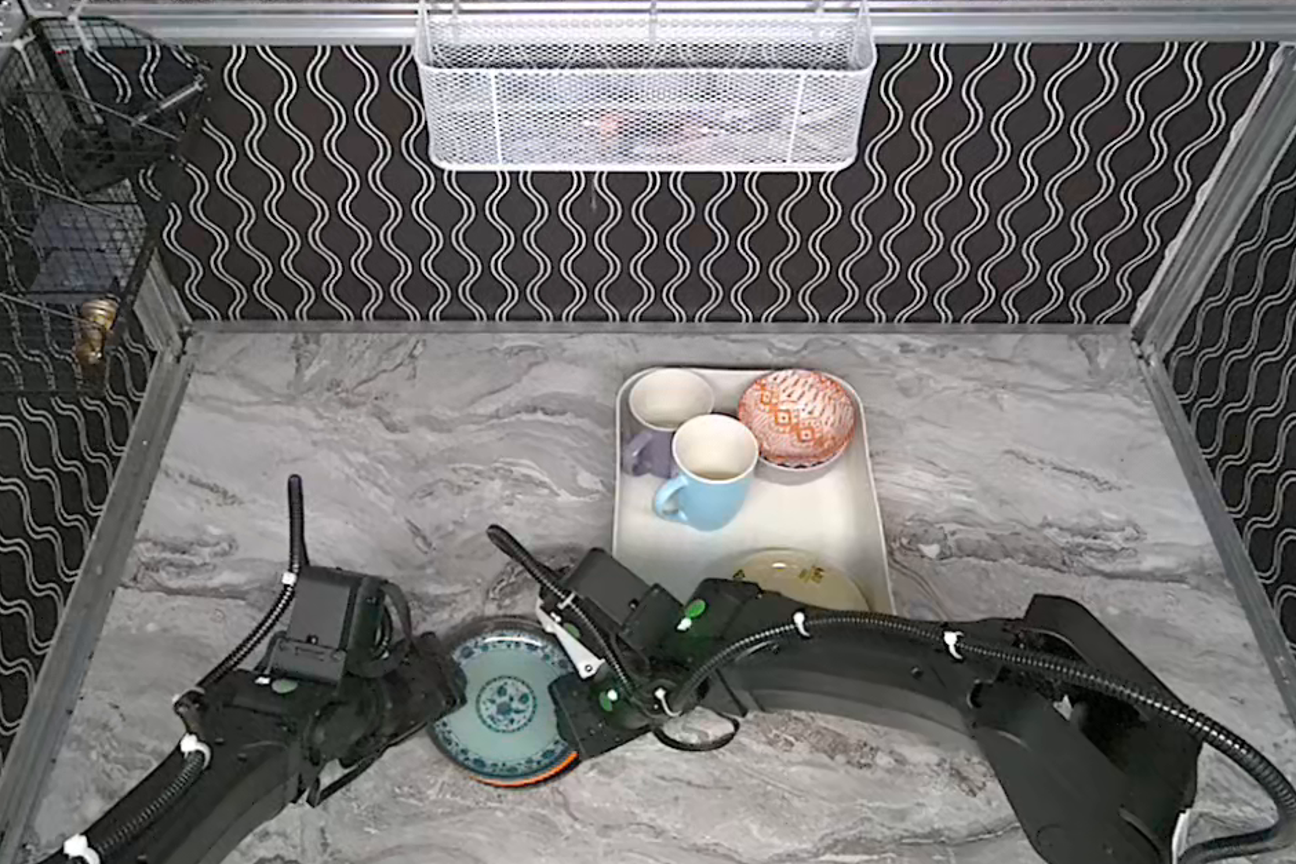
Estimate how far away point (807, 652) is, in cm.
59.7
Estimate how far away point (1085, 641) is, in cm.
51.9
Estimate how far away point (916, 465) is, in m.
1.105
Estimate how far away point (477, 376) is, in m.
1.176
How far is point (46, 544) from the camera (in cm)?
100.9
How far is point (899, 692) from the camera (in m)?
0.540
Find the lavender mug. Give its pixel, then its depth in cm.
(662, 401), 107.8 cm
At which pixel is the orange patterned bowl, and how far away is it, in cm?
(796, 416), 108.6 cm
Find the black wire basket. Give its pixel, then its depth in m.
(10, 262), 0.948 m
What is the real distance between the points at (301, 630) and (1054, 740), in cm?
46.8
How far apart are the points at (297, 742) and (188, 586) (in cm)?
46.2
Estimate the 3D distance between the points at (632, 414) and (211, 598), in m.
0.450
